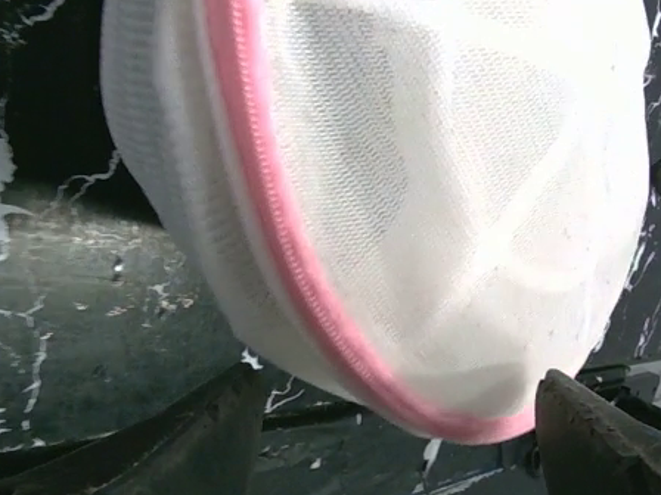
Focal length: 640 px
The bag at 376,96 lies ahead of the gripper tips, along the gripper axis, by 1.9 centimetres.
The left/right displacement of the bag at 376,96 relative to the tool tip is 0.3 centimetres left.
